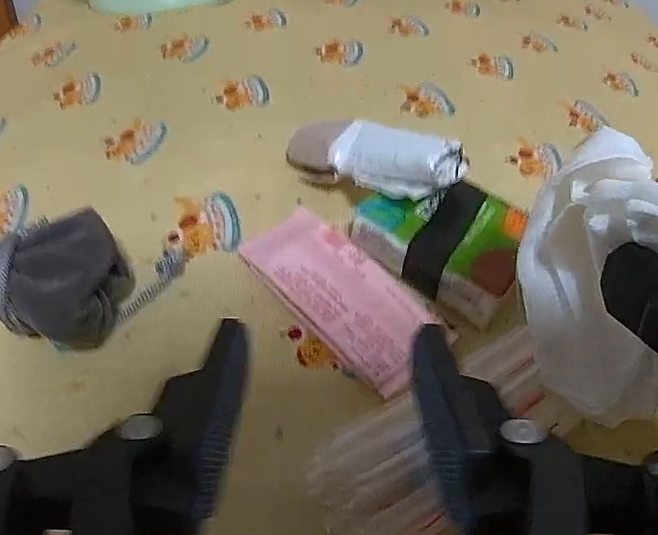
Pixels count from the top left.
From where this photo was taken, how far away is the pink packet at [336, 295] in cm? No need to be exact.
20
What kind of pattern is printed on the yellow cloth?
Repeated small orange cartoon figures
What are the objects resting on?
They are resting on a surface covered with a yellow printed cloth.
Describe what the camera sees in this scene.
Several small items lie on a table, including a pink packet, a grey drawstring pouch, a green packet with a black band and a bundle wrapped in white. A crumpled white item with a black part is at the right, and some clear plastic packaging lies near the front. Two black gripper fingers reach in from the bottom of the view.
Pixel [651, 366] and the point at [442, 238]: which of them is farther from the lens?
point at [442, 238]
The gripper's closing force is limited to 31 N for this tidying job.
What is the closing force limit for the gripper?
31 N
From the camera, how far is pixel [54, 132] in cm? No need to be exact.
27
